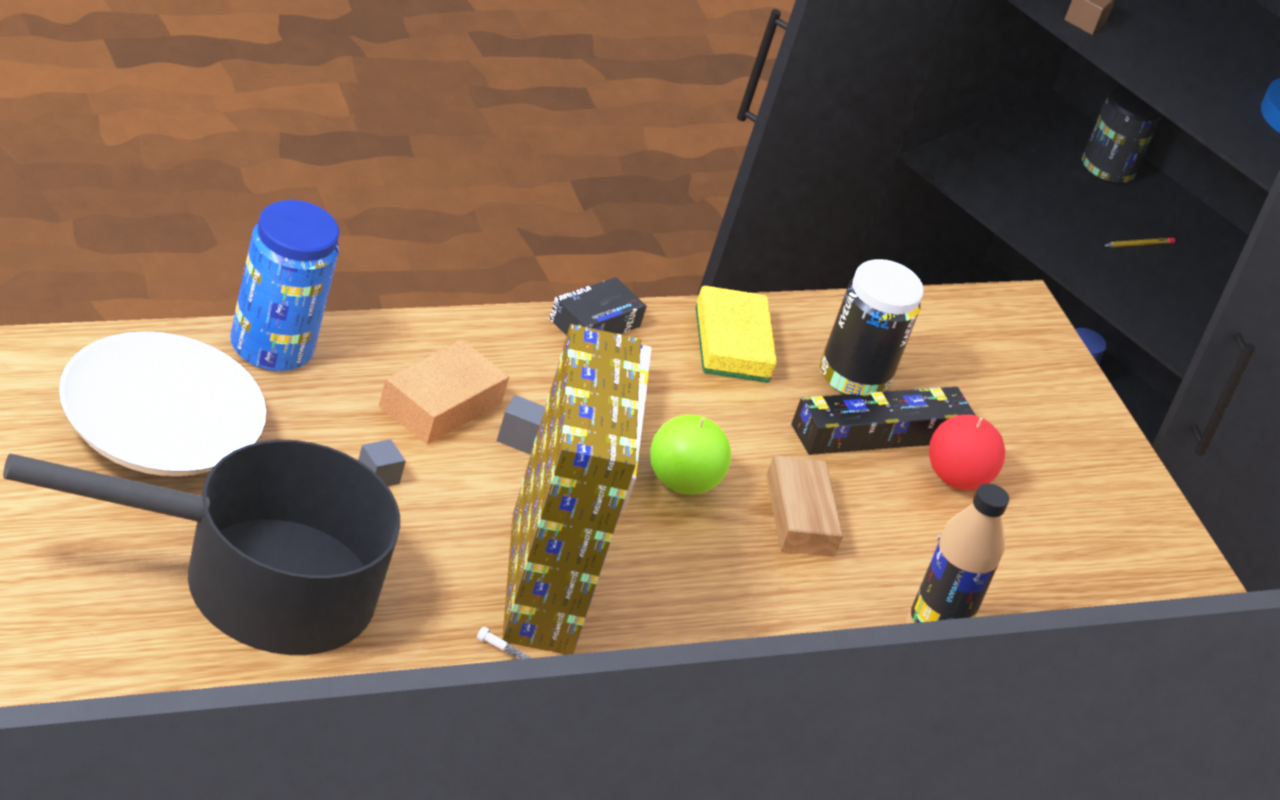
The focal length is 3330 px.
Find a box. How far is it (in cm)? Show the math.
Position in the image: (443, 391)
Endpoints: (425, 358), (462, 424)
Size in pixels = sqrt((462 - 425)^2 + (424 - 358)^2) = 76 px
Real size ≈ 7.2 cm
Distance from the camera = focal length * real size / size in pixels = 3330 * 7.2 / 76 = 315.5 cm
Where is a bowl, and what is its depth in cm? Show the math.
Position in the image: (161, 402)
Endpoints: (60, 389), (264, 418)
Size in pixels = sqrt((264 - 60)^2 + (418 - 389)^2) = 206 px
Real size ≈ 18.2 cm
Distance from the camera = focal length * real size / size in pixels = 3330 * 18.2 / 206 = 294.2 cm
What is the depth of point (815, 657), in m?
2.544
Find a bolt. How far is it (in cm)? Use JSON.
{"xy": [500, 644], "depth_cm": 287.8}
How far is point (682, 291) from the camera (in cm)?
440.6
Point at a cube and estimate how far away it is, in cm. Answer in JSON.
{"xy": [383, 460], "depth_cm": 298.8}
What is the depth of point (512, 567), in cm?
293.1
